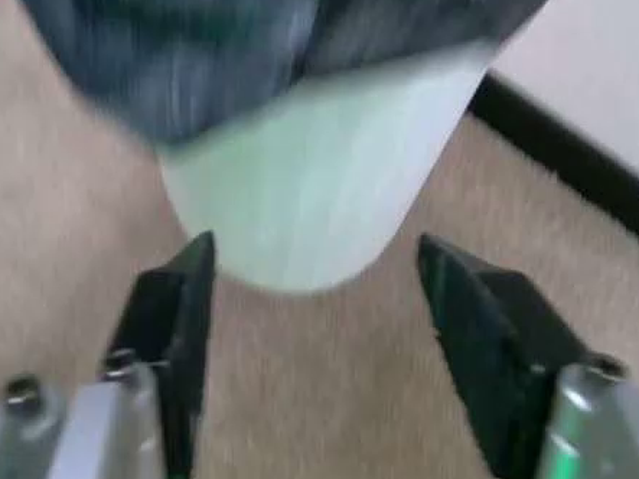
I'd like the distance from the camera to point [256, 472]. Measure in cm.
The depth is 36.1 cm.
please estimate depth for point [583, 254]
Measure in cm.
About 57.6 cm from the camera.
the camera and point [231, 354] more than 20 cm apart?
Yes.
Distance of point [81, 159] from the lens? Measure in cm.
Point [81, 159] sits about 46.6 cm away.
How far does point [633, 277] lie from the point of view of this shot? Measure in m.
Its depth is about 0.575 m.
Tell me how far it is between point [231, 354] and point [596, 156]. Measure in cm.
About 46.8 cm.
